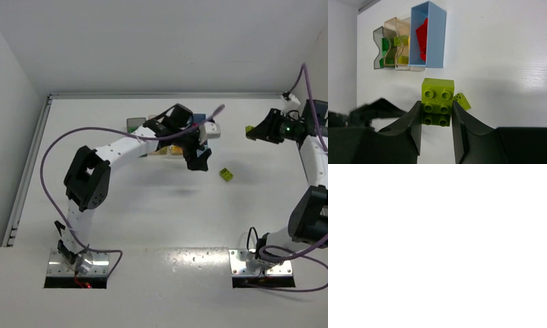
Which is nearer to the camera, would you say: the dark green lego at x=385, y=44 or the point at x=516, y=61? the point at x=516, y=61
Which is nearer to the camera, would you say: the point at x=434, y=94 or the point at x=475, y=68? the point at x=434, y=94
Which is nearer to the camera, would you say: the held lime brick at x=437, y=90 or the point at x=492, y=38? the held lime brick at x=437, y=90
Which is nearer to the camera, would you say: the point at x=356, y=113 or the point at x=462, y=91? the point at x=356, y=113
How far is it from the point at x=434, y=94 over to the dark green lego at x=385, y=44? 52.0 centimetres
For this image, determine the depth of the point at x=397, y=63. 46.2 centimetres
distance from the held lime brick at x=437, y=90 to the point at x=462, y=91? 24.0 centimetres
